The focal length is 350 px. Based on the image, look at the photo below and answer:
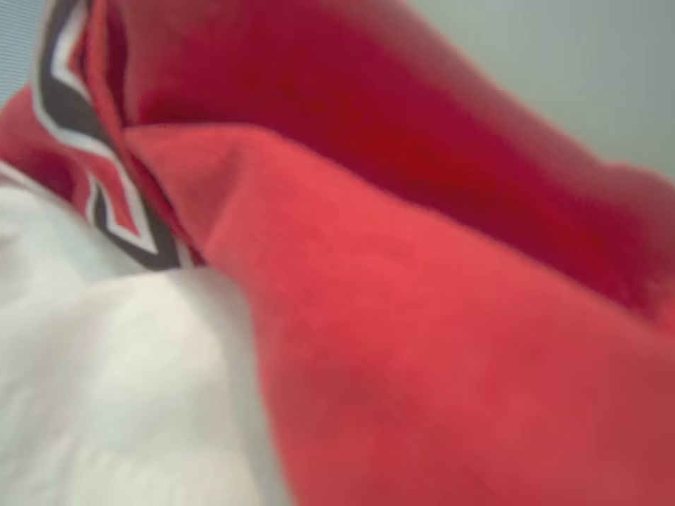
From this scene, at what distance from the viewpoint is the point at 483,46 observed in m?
0.595

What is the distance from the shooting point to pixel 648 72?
0.521 m

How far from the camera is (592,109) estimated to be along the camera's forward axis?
55.5 centimetres

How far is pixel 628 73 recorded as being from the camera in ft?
1.740

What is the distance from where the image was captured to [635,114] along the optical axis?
535 mm

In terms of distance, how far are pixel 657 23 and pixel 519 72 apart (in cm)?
18.1

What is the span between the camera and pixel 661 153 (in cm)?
53.1

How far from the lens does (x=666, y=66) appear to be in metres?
0.511

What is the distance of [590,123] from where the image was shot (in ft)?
1.834

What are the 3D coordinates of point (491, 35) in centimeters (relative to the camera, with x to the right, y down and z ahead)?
(24.5, -34.8, 58.9)

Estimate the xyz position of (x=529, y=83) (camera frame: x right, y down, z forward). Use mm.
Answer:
(302, -268, 580)

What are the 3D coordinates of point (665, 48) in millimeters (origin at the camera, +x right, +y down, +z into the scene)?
(460, -288, 508)

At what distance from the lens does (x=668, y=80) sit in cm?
51.3
